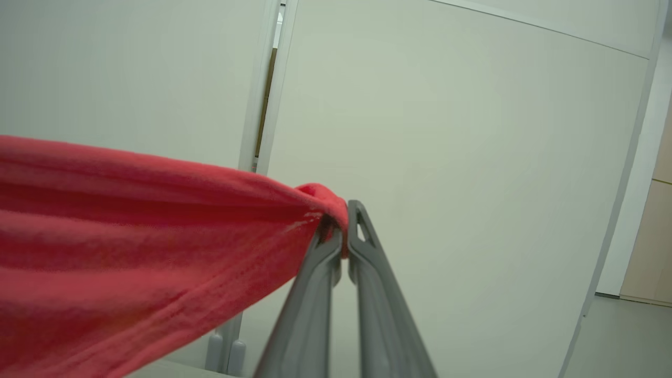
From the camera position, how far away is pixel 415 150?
714 millimetres

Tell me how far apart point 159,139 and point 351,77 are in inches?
21.62

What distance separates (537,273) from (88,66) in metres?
1.406

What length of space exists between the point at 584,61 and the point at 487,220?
1.758 ft

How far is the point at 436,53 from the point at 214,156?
66.5 cm

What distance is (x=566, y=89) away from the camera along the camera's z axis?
2.336 feet

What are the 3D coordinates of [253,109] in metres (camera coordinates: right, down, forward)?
(-0.221, -0.210, 0.694)

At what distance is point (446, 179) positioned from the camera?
0.722 m

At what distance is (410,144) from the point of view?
71.3cm

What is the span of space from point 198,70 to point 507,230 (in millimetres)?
968

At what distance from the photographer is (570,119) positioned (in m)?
0.719

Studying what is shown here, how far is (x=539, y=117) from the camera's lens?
0.716 meters

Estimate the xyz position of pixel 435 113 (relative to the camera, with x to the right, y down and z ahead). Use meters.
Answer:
(0.274, -0.204, 0.708)

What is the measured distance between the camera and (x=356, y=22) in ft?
2.250

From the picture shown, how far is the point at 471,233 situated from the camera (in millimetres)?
735

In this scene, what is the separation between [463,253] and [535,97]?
1.591ft

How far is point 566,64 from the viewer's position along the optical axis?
707 millimetres

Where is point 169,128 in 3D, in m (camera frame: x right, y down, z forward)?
(-0.454, -0.161, 0.697)
